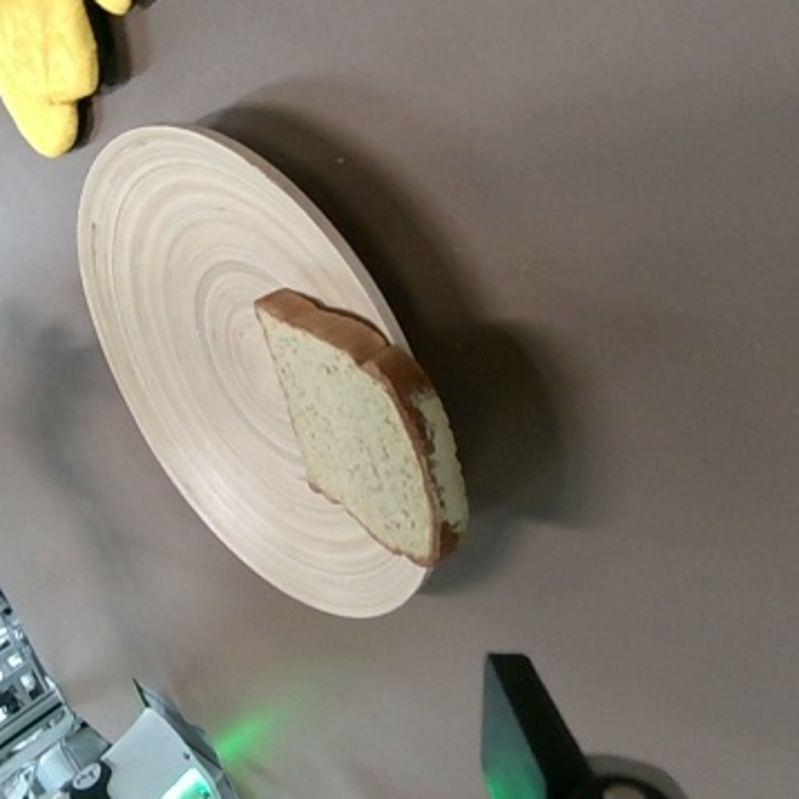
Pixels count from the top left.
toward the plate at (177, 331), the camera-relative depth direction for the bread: farther
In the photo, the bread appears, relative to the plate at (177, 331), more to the right.
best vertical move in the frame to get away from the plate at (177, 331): down
